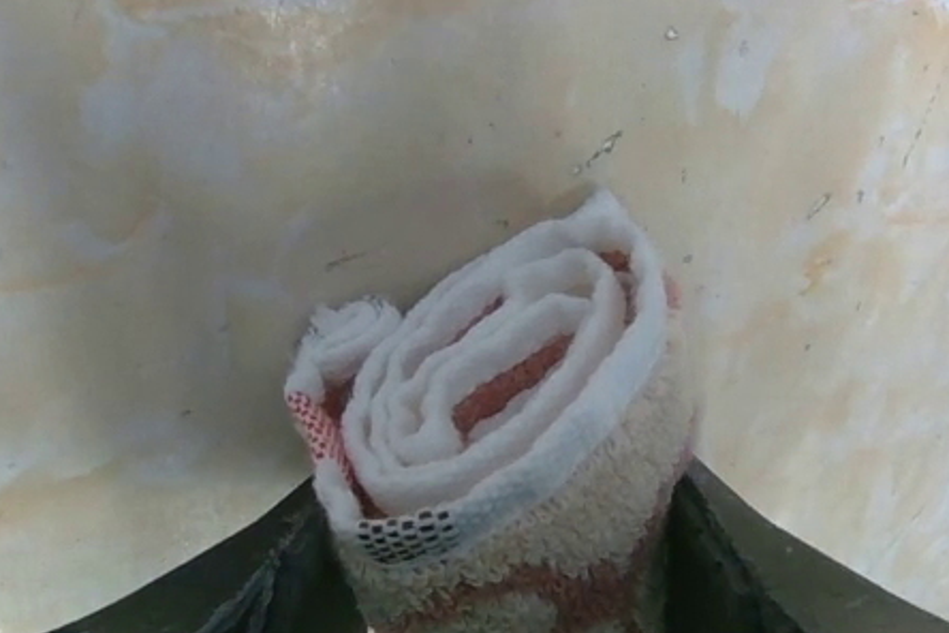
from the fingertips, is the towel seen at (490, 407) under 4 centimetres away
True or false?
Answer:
true
